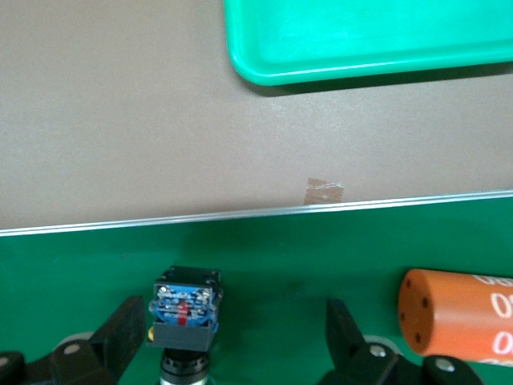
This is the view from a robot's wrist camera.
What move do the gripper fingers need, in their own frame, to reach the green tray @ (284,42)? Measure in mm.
Right by 32 mm, up by 168 mm and forward by 98 mm.
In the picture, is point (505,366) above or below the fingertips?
Below.
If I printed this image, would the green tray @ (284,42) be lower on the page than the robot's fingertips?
No.
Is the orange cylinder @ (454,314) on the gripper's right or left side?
Right.
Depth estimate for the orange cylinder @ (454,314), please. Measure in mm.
153 mm.
